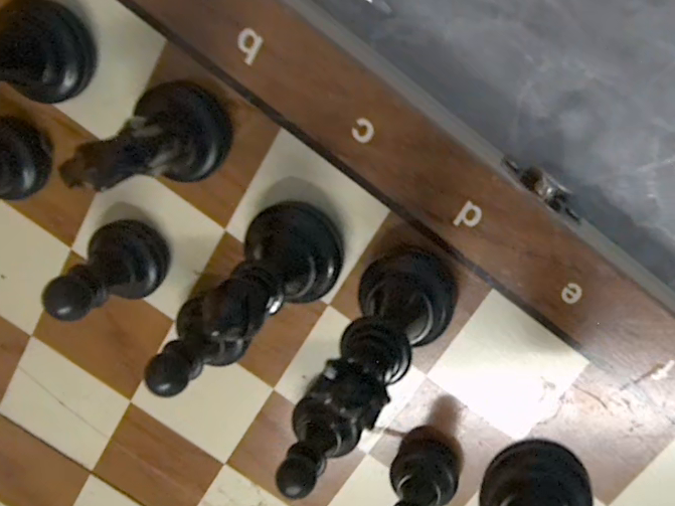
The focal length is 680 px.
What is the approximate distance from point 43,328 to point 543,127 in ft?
0.397

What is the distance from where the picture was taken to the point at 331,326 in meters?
0.152

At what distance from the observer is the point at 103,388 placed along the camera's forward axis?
0.588 feet

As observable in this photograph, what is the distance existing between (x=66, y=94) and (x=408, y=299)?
75mm

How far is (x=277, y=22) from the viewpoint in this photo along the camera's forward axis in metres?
0.134

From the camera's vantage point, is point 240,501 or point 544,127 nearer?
point 544,127

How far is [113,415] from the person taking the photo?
182mm

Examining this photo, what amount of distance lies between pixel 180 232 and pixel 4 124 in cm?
3.7

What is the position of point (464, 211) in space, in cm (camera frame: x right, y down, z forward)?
(2.6, -0.8, 13.3)

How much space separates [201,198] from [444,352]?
58 mm

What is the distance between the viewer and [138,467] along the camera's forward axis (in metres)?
0.185

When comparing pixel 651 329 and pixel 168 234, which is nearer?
pixel 651 329

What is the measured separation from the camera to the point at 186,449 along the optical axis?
178 mm

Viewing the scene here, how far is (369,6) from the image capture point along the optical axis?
0.458 feet

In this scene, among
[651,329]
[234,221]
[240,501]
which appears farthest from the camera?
[240,501]

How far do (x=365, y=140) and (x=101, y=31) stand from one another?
5.3 cm

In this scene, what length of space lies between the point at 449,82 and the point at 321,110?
0.027m

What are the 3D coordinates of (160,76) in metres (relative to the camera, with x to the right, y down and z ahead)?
(-0.031, -0.032, 0.146)

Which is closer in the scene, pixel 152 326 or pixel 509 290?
pixel 509 290

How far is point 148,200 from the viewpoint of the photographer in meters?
0.157

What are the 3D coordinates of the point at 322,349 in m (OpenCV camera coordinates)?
(-0.002, 0.020, 0.155)

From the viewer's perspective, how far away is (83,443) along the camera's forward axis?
18.8 centimetres

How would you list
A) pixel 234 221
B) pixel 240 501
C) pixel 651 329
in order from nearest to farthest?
1. pixel 651 329
2. pixel 234 221
3. pixel 240 501
